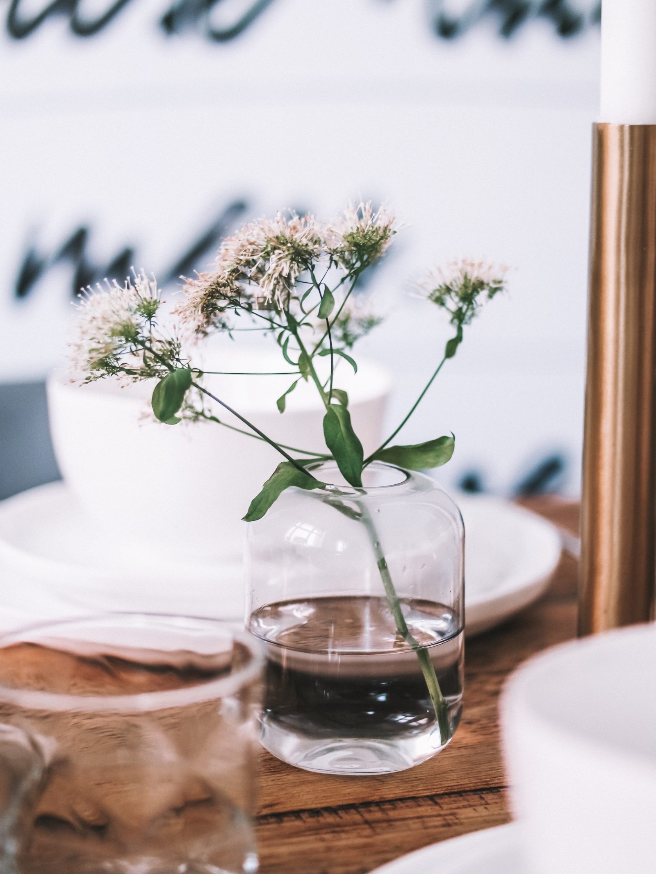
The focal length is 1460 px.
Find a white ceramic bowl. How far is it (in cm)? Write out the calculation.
Location: (192, 458)
Edge pixels: (67, 482), (384, 403)
Size in the image = √((384 - 67)² + (482 - 403)²) = 327 px
Physical size ≈ 14.5 cm
Depth = focal length × physical size / size in the image = 1460 × 14.5 / 327 = 64.7 cm
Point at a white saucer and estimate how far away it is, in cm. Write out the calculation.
Location: (503, 559)
Edge pixels: (496, 624), (510, 502)
Size in the image = √((510 - 496)² + (624 - 502)²) = 123 px
Physical size ≈ 5.9 cm
Depth = focal length × physical size / size in the image = 1460 × 5.9 / 123 = 70.0 cm
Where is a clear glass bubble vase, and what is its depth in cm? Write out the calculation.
Location: (359, 621)
Edge pixels: (357, 773), (367, 467)
Size in the image = √((367 - 357)² + (773 - 467)²) = 306 px
Physical size ≈ 10.9 cm
Depth = focal length × physical size / size in the image = 1460 × 10.9 / 306 = 52.0 cm
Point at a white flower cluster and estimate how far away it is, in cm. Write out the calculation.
Location: (280, 261)
Edge pixels: (175, 309), (390, 214)
Size in the image = √((390 - 175)² + (309 - 214)²) = 235 px
Physical size ≈ 8.1 cm
Depth = focal length × physical size / size in the image = 1460 × 8.1 / 235 = 50.3 cm
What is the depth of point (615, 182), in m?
0.53
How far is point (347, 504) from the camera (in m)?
0.51
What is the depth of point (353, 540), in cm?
52.1
